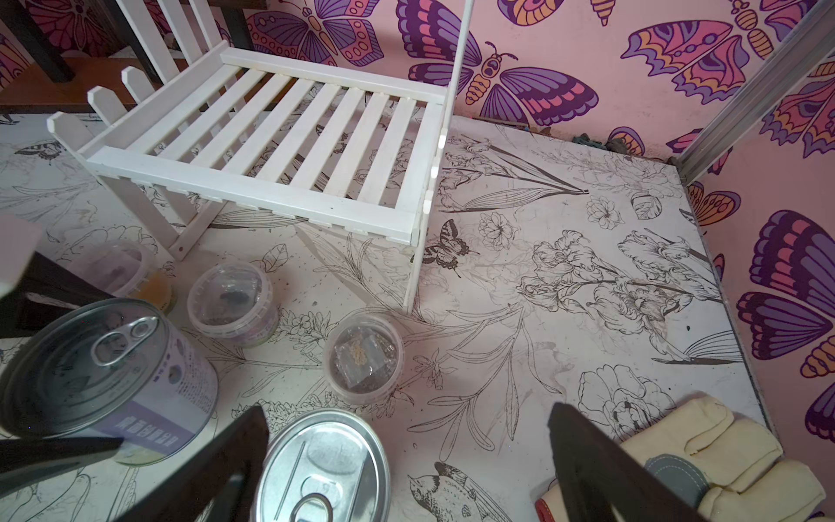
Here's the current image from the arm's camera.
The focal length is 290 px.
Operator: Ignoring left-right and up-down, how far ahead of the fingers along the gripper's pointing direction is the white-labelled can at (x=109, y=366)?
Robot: Approx. 0.057 m
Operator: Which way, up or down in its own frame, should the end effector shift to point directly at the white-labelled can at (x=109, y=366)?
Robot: Down
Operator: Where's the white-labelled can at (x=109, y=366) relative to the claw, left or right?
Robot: Left
